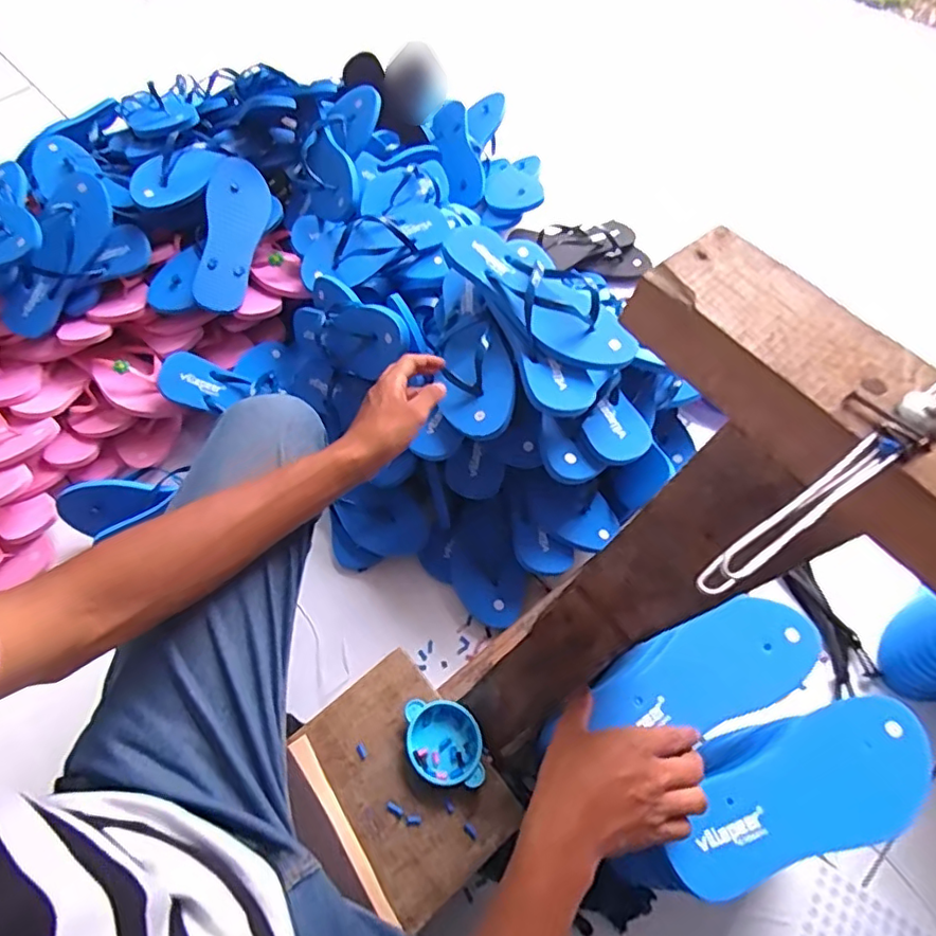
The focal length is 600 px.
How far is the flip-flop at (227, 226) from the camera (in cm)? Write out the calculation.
Endpoints: (245, 160), (218, 312)
True size: about 22.8 cm
Size in the image = sqrt((245 - 218)^2 + (312 - 160)^2) = 154 px
Distance = focal length * true size / size in the image = 600 * 22.8 / 154 = 88.8 cm
